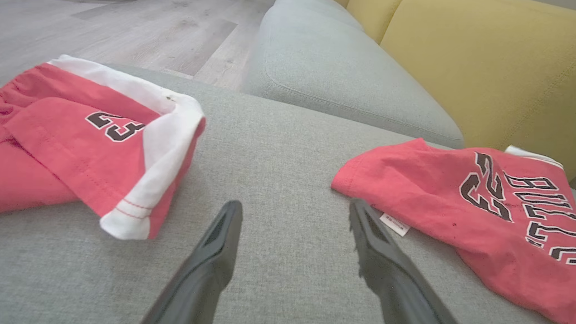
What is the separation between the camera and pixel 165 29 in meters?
1.685

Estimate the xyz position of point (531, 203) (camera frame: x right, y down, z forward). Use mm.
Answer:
(308, 52, 324)

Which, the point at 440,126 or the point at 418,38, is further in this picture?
the point at 418,38

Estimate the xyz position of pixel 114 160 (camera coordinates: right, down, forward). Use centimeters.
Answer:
(-11.6, -0.1, 18.3)

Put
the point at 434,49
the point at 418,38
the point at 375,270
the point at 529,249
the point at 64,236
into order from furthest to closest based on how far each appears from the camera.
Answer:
the point at 418,38 > the point at 434,49 > the point at 529,249 > the point at 64,236 > the point at 375,270

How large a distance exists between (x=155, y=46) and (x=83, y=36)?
1.026ft

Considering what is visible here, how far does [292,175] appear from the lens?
0.265 metres

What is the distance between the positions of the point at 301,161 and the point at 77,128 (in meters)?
0.190

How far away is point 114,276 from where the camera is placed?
0.152 metres

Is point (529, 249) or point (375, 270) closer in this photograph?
point (375, 270)

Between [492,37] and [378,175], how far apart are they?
789mm

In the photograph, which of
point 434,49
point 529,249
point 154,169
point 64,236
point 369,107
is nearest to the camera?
point 154,169

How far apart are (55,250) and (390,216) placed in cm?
24.9

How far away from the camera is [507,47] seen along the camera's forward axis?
700 mm

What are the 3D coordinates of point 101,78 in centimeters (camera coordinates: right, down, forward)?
(-15.3, -6.9, 22.9)

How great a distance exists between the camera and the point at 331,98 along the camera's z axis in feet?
1.978

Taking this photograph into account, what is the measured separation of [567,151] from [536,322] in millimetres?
681

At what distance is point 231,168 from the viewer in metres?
0.249

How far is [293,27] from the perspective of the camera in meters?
0.952

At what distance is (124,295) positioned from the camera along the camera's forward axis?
14.6cm

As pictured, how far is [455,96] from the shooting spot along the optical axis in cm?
83.7

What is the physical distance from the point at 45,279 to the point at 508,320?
1.056 ft

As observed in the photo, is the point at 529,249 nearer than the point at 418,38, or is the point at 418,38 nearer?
the point at 529,249
